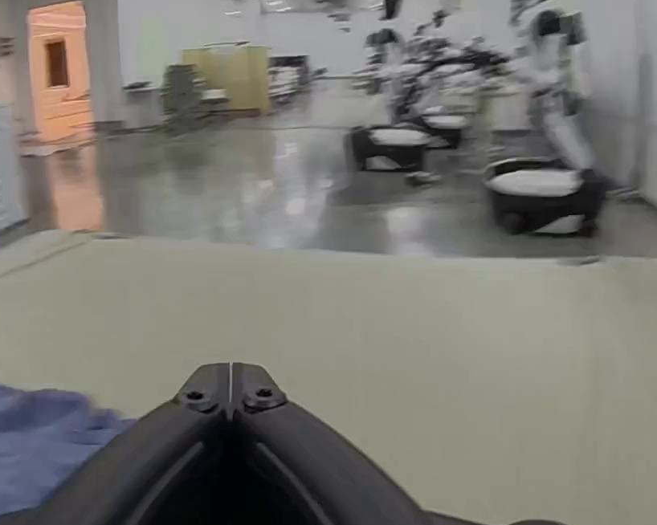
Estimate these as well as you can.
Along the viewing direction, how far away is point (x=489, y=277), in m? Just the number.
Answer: 1.031
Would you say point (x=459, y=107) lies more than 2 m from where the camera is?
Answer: Yes.
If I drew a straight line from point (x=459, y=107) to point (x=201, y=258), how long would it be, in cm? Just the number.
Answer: 446.4
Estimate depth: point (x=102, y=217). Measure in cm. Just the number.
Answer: 292.6
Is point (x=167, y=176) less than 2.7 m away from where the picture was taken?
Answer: No.
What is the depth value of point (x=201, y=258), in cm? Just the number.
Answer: 110.4
